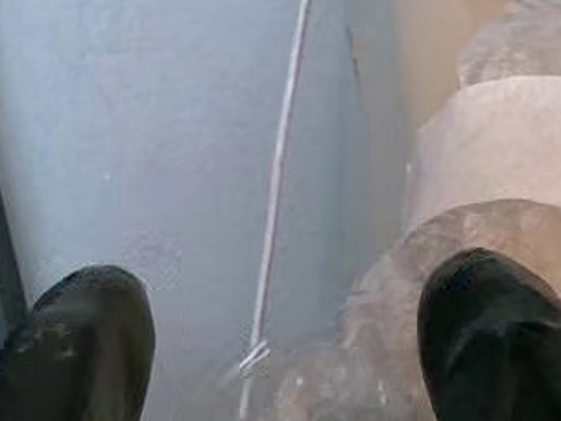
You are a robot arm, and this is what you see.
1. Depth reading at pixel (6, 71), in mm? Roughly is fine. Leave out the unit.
662
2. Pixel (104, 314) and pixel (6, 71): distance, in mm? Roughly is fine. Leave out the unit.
637
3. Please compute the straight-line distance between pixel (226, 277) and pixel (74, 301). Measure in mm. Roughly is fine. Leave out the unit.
647
